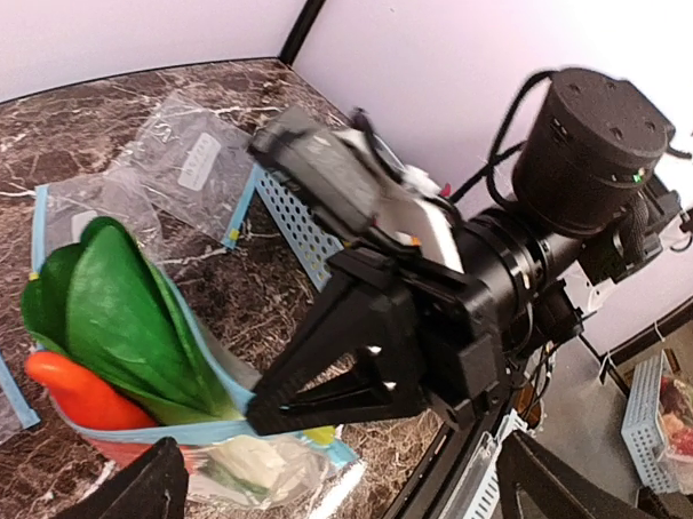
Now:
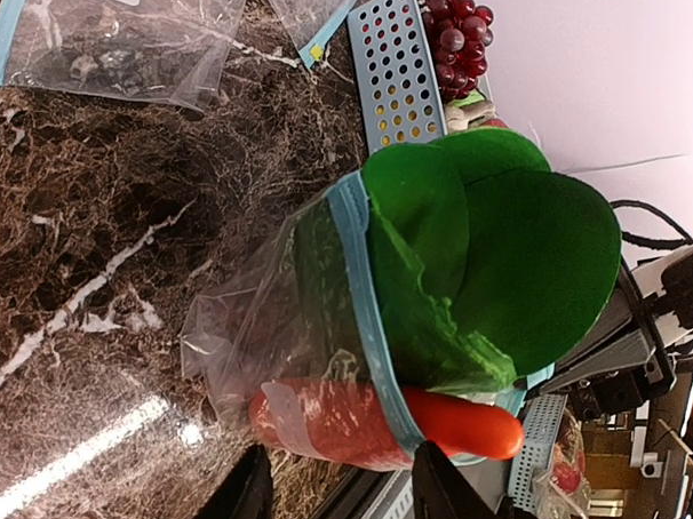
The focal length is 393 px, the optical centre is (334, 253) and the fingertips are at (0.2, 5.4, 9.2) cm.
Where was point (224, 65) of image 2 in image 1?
[173, 280]
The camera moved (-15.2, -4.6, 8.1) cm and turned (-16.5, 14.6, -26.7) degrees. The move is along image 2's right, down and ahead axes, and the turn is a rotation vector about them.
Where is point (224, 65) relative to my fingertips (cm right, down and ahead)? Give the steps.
Same point in image 1: (173, 280)
Lens distortion: large, but it has little effect on this depth
Without the rotation = (173, 280) rotated by (16.5, -14.6, 26.7) degrees = (65, 44)
Shift in x = 65 - 224 = -159 px
Pixels from centre = 65 - 334 = -269 px
Depth = (focal length * move right - pixels from centre * move ahead) / shift = (393 * (-15.2) - (-269) * 8.1) / (-159) = (-5973.6 - (-2178.9)) / (-159) = -3794.7 / (-159) = 23.9 cm
Right of the camera ~ -7.4 cm
Down from the camera ~ -12.8 cm
Offset = (right, down, depth) - fingertips = (-7.4, -12.8, 23.9) - (0.2, 5.4, 9.2) = (-7.6, -18.2, 14.7) cm
Between the fingers? no
